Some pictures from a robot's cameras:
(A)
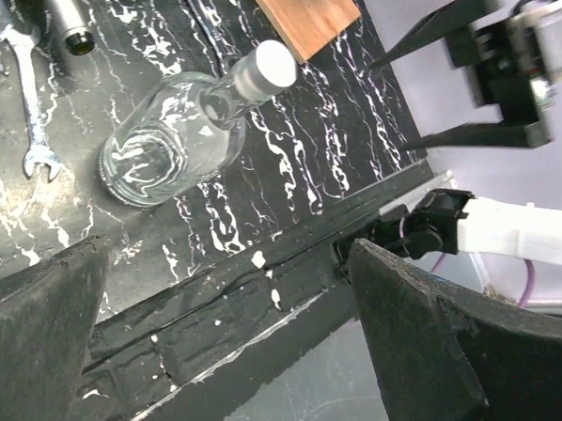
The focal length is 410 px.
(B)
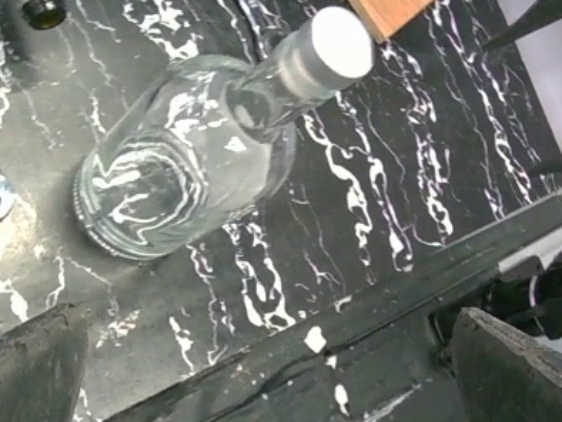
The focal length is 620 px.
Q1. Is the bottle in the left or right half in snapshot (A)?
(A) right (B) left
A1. (B) left

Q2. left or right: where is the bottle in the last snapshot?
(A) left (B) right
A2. (A) left

